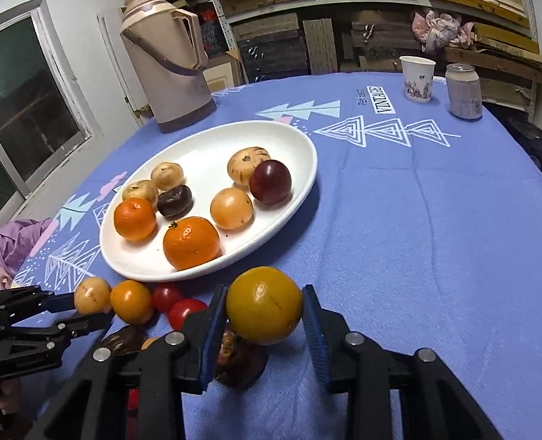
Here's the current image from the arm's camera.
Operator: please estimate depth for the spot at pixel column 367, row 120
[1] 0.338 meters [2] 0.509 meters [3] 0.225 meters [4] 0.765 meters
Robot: [1]
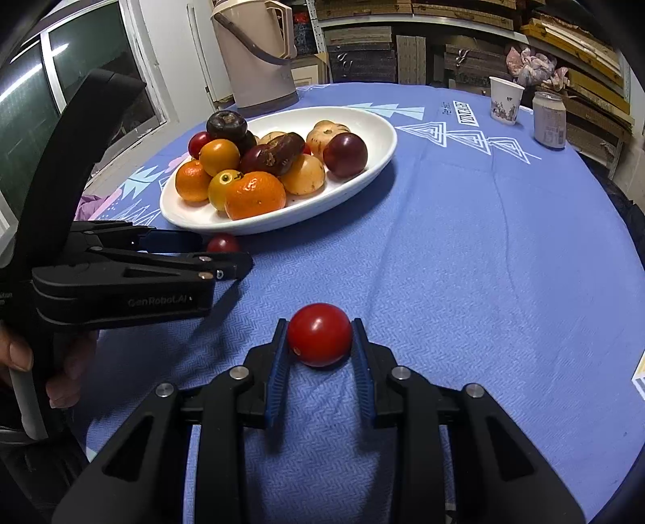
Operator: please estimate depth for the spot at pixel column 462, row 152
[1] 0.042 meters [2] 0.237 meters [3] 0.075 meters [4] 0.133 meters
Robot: [2]
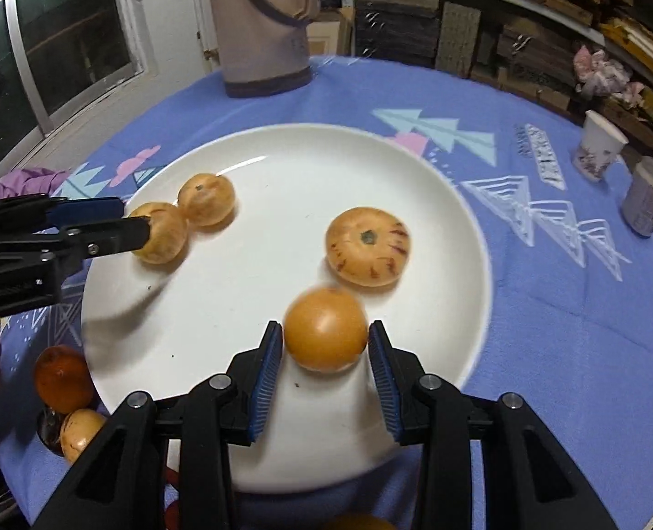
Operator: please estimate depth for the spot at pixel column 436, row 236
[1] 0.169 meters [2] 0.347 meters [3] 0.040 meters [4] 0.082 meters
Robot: [1]
